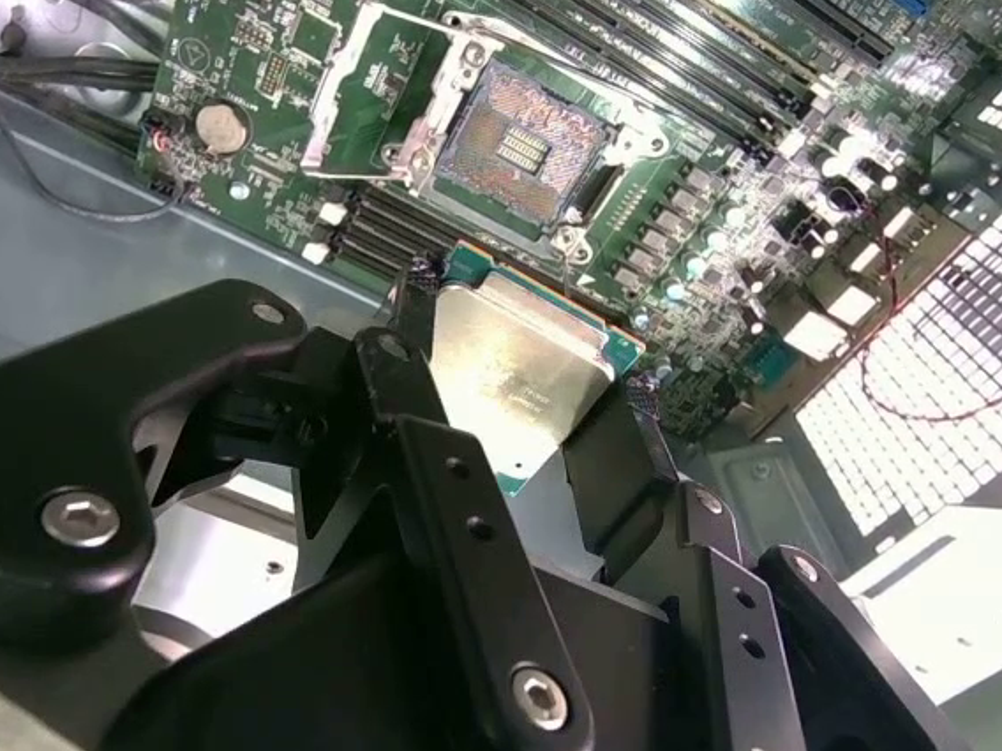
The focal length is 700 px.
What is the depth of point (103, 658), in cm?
6.2
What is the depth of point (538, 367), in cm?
15.1
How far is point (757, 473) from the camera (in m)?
0.30
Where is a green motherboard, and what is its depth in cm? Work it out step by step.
Pixel: (658, 143)
Edges: (200, 207), (912, 207)
Span in the image = 912 - 200 = 712 px
Physical span ≈ 30.3 cm
Distance from the camera = focal length · physical span / span in the image = 700 · 30.3 / 712 = 29.8 cm
